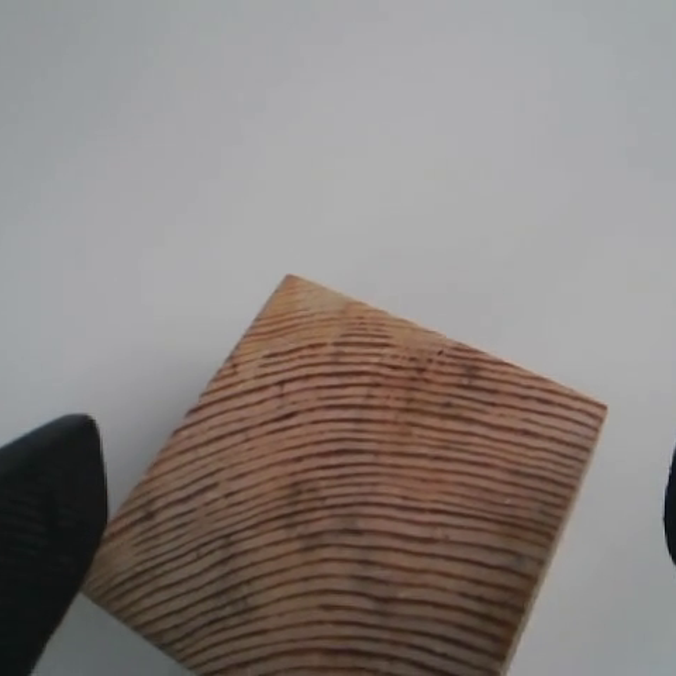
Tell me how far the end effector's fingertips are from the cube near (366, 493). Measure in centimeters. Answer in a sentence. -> From the fingertips, the distance to the cube near (366, 493) comes to 1.4 cm.
